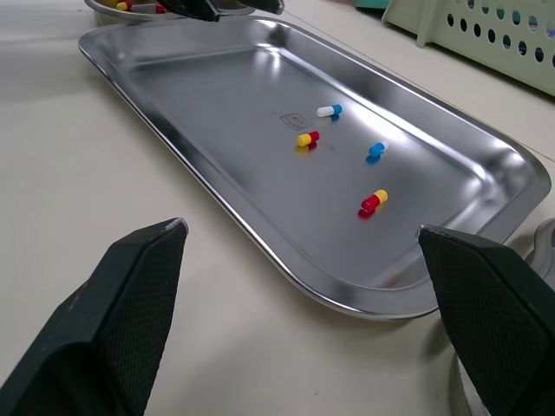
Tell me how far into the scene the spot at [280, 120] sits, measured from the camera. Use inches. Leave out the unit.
10
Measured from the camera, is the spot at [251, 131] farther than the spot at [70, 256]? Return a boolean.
True
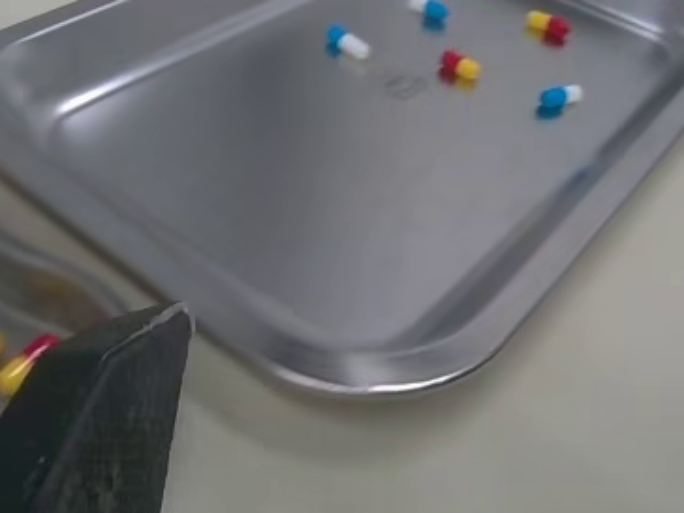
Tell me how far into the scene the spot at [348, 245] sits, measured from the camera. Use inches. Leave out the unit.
9
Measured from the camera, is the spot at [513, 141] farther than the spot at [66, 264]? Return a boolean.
True
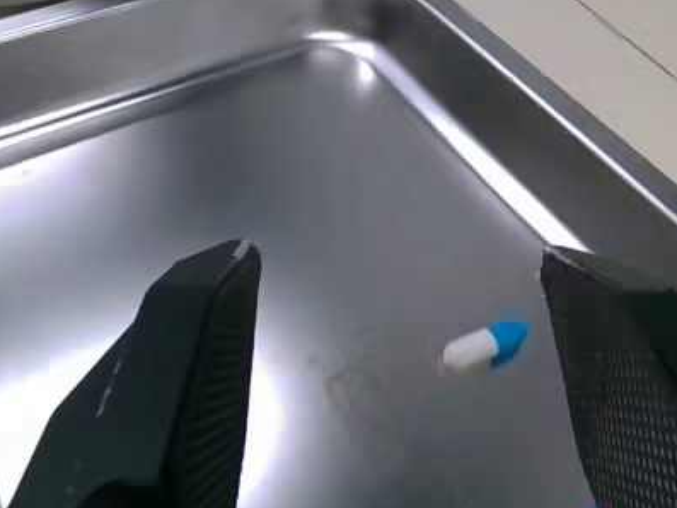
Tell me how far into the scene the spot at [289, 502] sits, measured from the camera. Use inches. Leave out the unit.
6
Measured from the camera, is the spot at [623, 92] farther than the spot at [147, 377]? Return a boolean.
True
